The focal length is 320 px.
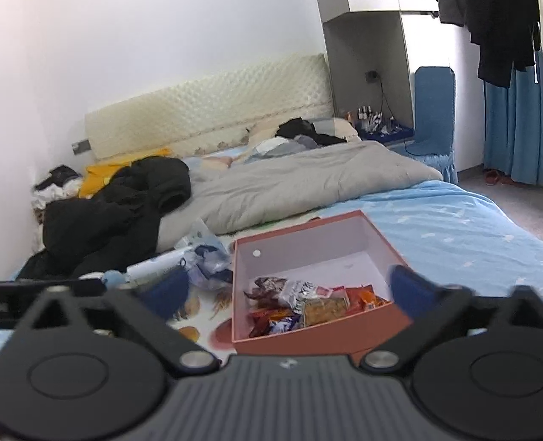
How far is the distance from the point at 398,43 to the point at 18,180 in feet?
8.935

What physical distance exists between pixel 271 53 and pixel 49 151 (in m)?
1.923

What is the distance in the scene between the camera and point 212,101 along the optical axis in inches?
80.99

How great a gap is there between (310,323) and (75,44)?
2473mm

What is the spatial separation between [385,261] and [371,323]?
0.715 feet

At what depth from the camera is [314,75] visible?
2084mm

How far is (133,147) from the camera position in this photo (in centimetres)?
207.6

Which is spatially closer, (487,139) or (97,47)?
(97,47)

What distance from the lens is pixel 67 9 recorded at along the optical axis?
163.4cm

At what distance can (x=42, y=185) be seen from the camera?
183.2 centimetres

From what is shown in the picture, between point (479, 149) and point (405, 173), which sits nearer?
point (405, 173)

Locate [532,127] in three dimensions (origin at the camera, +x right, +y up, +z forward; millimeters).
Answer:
(1804, 603, 1557)

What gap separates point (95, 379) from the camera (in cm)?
4.8

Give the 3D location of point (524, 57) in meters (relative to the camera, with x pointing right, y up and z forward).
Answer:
(1.139, 0.709, 0.934)

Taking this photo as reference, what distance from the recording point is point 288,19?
1953 mm

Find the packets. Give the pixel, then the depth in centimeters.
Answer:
[311, 307], 58.2 centimeters

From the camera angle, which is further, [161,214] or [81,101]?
[81,101]

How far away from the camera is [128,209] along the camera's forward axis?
1.020 meters
